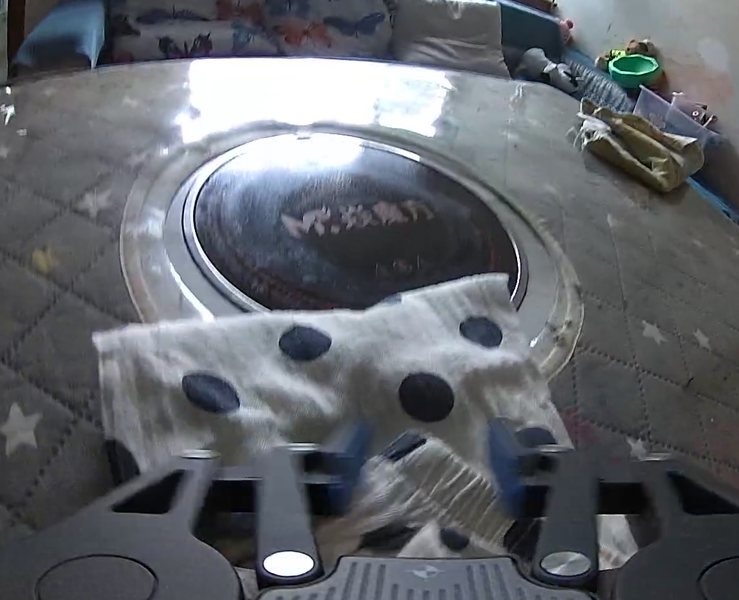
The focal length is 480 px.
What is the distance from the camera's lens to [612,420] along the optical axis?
0.780 feet

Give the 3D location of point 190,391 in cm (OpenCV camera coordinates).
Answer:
(-6.1, 3.0, 15.2)

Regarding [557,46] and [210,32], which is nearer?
[210,32]

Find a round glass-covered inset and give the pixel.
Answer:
[350, 227]

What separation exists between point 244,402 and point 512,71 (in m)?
2.535

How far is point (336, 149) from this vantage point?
15.51 inches

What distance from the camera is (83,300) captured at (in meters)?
0.218

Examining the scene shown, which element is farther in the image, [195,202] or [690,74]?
[690,74]

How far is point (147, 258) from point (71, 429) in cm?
11.0

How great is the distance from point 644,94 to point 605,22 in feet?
2.294

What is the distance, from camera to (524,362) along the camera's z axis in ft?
0.659

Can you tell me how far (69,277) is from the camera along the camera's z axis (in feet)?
0.740

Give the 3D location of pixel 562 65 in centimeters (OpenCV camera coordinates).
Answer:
(102.3, -131.0, 225.1)

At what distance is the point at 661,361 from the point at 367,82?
0.456 meters

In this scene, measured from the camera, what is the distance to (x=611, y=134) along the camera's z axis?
61.3 cm

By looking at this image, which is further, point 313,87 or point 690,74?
point 690,74

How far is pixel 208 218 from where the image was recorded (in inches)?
11.37

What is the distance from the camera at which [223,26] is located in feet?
4.731
